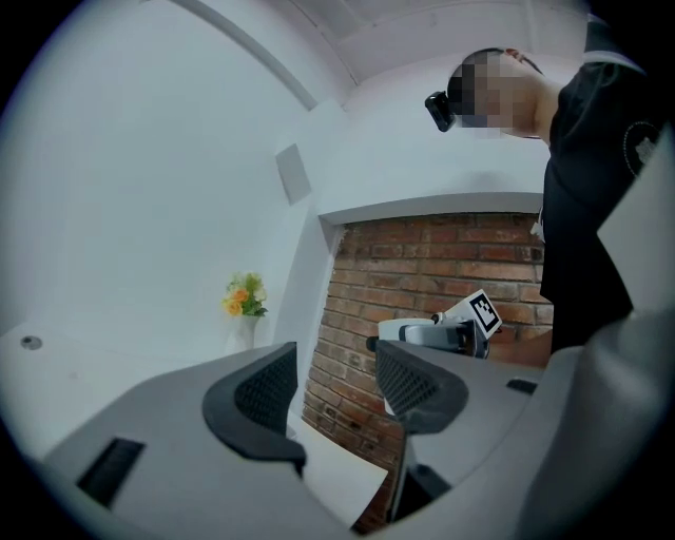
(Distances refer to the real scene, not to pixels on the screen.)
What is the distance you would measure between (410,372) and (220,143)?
28.98 inches

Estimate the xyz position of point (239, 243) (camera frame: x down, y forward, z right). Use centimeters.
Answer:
(-9.2, 51.0, -34.0)

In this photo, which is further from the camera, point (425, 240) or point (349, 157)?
point (349, 157)

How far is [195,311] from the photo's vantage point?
0.393 meters

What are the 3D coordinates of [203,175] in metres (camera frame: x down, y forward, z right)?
(-0.301, 0.379, -0.428)

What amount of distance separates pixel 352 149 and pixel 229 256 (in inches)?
26.86

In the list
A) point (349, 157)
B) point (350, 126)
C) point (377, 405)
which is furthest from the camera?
point (350, 126)

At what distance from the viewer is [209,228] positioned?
0.423 m

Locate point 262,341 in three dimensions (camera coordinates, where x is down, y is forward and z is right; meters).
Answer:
(0.248, 0.491, -0.254)

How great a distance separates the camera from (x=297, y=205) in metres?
0.627

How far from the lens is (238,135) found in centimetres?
43.9

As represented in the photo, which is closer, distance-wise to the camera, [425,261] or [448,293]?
[448,293]

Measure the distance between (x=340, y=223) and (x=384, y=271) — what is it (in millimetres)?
273

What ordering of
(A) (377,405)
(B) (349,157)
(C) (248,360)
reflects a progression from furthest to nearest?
(B) (349,157)
(A) (377,405)
(C) (248,360)

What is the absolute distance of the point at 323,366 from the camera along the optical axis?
55.8cm

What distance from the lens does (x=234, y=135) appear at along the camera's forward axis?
0.427m

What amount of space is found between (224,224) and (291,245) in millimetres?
246

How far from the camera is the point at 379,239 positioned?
1.947ft

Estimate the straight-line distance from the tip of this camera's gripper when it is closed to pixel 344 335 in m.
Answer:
0.482

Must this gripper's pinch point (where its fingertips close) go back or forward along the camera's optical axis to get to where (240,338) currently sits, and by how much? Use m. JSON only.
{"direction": "forward", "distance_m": 0.284}

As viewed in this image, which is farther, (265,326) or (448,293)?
(265,326)

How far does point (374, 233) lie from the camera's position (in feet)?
2.010

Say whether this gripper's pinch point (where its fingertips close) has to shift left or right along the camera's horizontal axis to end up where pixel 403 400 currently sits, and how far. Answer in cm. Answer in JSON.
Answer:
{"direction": "right", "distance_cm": 2.7}

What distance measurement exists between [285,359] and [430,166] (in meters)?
0.579

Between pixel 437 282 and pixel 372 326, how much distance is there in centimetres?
24.9

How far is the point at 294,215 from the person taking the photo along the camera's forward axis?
0.613 metres

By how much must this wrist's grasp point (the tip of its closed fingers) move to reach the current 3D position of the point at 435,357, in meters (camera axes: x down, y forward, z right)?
(-0.013, -0.050, 0.037)
